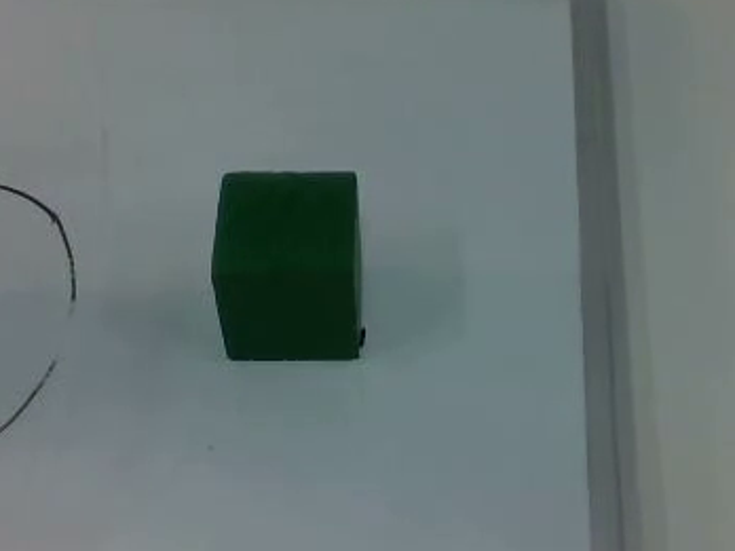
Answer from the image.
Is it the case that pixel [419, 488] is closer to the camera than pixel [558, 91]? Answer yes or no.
Yes.
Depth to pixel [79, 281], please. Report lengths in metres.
The camera is 0.502 m from pixel [79, 281].
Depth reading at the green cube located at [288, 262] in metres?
About 0.432 m from the camera.
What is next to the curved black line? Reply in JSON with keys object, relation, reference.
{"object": "green block", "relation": "next to", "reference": "curved black line"}
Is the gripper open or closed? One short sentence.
The gripper isn't visible in this photo, so I can't tell.
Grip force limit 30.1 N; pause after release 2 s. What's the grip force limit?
30.1 N
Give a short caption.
Green block on a pale surface
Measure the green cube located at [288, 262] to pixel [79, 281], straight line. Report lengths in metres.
I get 0.110 m.
